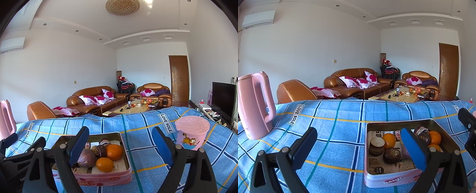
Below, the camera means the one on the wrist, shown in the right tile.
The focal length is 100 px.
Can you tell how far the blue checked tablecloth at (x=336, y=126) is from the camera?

Around 0.29 m.

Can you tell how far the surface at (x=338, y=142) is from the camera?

Around 0.24 m.

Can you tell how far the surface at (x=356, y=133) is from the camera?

Around 0.27 m.

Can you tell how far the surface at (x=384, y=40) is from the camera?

Around 4.07 m.

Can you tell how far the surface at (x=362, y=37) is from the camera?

Around 3.26 m.

